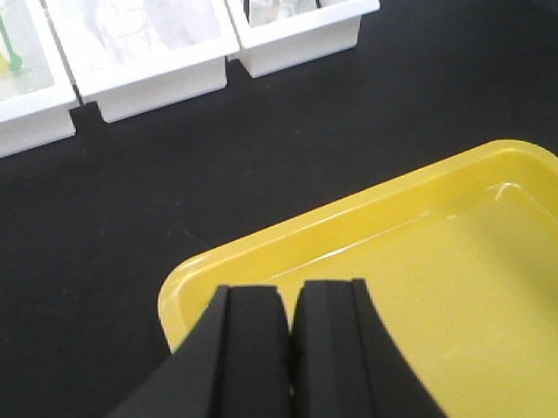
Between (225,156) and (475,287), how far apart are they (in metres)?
0.24

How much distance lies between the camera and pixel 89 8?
666 mm

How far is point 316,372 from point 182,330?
29.5 cm

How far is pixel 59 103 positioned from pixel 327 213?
255mm

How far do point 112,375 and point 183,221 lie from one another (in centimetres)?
13.5

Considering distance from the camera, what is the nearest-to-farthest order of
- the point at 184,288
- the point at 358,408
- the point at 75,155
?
the point at 358,408, the point at 184,288, the point at 75,155

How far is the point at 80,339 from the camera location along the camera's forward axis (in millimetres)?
406

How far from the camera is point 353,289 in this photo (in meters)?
0.11

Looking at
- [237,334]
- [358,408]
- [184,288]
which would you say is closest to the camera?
[358,408]

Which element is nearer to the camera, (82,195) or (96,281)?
(96,281)

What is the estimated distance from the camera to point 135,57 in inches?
24.76

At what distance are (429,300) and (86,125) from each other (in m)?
0.36

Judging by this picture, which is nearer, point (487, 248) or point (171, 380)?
point (171, 380)

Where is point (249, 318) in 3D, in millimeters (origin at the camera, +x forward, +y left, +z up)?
(106, 5, -20)

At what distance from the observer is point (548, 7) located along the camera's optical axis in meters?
0.66

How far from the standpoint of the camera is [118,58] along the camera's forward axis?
627 millimetres

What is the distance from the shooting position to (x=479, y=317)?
39.8 centimetres

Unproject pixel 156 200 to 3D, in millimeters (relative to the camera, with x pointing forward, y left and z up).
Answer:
(491, 104, 7)

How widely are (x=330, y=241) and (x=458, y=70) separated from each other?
273 millimetres

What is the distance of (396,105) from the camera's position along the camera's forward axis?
55.7 centimetres

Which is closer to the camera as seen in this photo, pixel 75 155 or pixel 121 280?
pixel 121 280

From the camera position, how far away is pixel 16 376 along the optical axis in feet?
1.28

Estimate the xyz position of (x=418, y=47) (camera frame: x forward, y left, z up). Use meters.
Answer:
(0.621, -0.153, 0.177)
